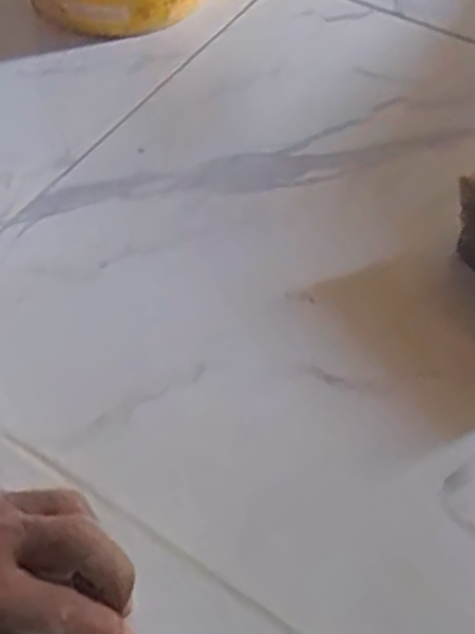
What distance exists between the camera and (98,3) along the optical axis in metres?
0.666

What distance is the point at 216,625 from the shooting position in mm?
438

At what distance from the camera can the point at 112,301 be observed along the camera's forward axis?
1.789ft

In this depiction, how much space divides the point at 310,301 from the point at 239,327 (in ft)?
0.173

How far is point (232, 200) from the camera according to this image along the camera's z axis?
605mm

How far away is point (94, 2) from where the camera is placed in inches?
26.25

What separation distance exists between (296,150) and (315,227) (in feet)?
0.255

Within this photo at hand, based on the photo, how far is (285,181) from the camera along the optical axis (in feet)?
2.047

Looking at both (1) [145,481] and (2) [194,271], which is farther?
(2) [194,271]

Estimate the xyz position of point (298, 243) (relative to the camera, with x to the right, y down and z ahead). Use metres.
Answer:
(0.042, -0.052, 0.589)

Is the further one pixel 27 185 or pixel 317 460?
pixel 27 185

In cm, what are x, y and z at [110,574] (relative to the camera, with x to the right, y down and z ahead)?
(-6.1, 12.1, 42.2)

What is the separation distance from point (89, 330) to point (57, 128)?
0.634 ft

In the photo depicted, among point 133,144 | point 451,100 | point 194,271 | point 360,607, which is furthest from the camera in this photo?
point 451,100

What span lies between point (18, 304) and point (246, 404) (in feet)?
0.536

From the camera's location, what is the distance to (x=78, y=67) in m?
0.667

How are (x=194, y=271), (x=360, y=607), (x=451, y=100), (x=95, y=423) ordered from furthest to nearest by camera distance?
(x=451, y=100) > (x=194, y=271) > (x=95, y=423) > (x=360, y=607)

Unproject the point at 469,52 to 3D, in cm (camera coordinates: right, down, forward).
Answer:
(20.4, -23.2, 73.1)

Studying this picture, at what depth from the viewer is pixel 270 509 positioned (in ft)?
1.546

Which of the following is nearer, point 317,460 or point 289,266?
point 317,460

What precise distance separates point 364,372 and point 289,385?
0.153ft

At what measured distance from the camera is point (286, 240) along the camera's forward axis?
58.9 centimetres

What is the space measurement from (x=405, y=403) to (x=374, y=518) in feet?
0.240
